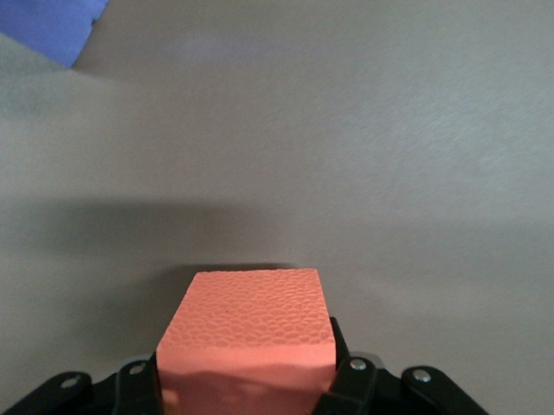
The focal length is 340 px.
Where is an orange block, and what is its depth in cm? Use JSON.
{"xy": [247, 345], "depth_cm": 11.4}
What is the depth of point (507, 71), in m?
0.176
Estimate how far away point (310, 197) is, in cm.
18.7
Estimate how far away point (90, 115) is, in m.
0.183
